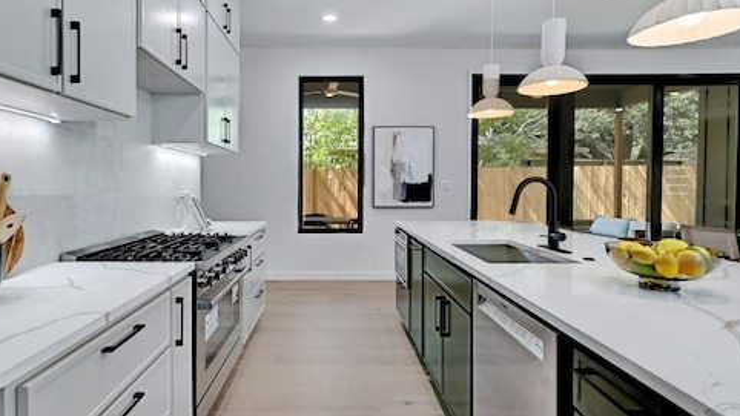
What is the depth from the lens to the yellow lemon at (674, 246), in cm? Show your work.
Edges: (655, 244), (689, 247)
Physical size across the line of sight ≈ 10.5 cm
Apparent size = √((689 - 655)² + (247 - 244)²) = 34 px
Focal length ≈ 430 px
Depth = focal length · physical size / apparent size = 430 · 10.5 / 34 = 132.8 cm
